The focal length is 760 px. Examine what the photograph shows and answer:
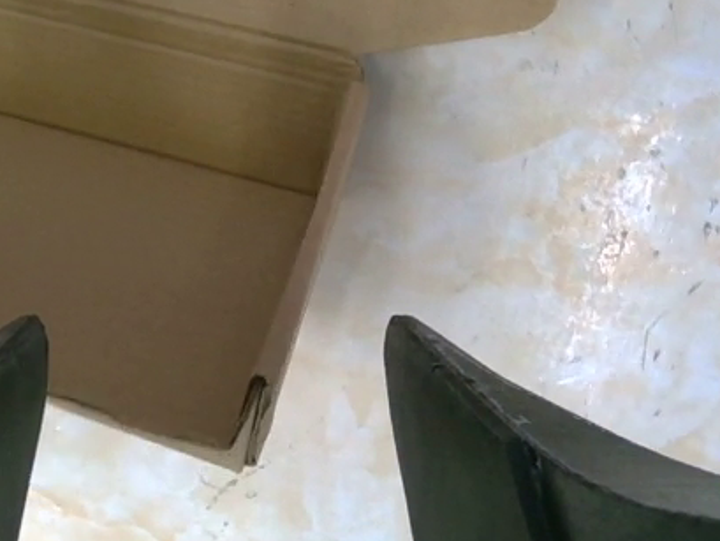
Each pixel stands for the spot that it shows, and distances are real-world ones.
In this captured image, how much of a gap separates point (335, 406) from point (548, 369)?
0.227ft

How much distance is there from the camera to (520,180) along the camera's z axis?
0.782ft

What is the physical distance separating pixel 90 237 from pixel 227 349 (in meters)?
0.056

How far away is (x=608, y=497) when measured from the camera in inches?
2.80

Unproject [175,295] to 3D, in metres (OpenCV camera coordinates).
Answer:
(-0.051, 0.007, 0.207)

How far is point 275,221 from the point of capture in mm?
231

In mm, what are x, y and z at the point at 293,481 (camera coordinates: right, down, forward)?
(-24, 74, 271)

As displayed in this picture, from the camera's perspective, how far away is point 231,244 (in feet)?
0.729

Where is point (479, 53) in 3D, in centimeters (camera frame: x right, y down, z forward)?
(3.4, -6.4, 22.9)

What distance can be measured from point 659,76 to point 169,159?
5.77 inches

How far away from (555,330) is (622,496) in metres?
0.181

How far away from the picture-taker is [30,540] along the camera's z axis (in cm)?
28.7

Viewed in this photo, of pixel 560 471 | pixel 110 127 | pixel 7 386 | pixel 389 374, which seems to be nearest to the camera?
pixel 560 471

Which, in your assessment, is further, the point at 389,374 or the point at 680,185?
the point at 680,185

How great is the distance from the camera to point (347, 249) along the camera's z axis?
24.8 centimetres

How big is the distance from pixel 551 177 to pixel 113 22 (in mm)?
138

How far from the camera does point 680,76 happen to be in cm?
22.8

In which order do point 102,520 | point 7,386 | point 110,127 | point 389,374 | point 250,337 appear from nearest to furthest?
point 7,386 < point 389,374 < point 250,337 < point 110,127 < point 102,520

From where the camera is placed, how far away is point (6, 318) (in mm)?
193

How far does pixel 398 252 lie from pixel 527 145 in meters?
0.050

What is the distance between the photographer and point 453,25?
0.225m

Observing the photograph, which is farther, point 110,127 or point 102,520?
point 102,520

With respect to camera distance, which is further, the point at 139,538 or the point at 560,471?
the point at 139,538
